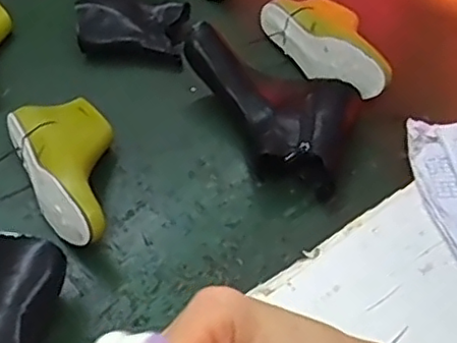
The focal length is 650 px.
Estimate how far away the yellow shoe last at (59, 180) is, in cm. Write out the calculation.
Endpoints: (37, 105), (95, 242)
Real span: about 17.1 cm
Span in pixels = sqrt((95 - 37)^2 + (242 - 105)^2) = 149 px
Depth = focal length * real span / span in pixels = 650 * 17.1 / 149 = 74.6 cm
